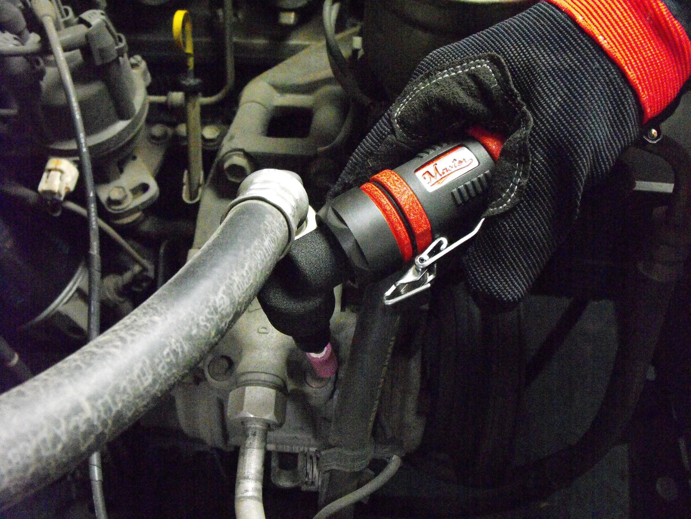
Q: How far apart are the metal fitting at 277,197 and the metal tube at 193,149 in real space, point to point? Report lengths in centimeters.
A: I get 23.9 centimeters.
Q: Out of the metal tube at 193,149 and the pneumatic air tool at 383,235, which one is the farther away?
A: The more distant is the metal tube.
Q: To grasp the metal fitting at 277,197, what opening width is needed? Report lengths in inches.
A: Approximately 1.3 inches.
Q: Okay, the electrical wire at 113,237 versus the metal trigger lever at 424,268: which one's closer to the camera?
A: The nearer one is the metal trigger lever.
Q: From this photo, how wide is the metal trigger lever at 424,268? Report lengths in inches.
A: About 0.5 inches.
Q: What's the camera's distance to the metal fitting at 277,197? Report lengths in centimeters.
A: Roughly 36.9 centimeters from the viewpoint.
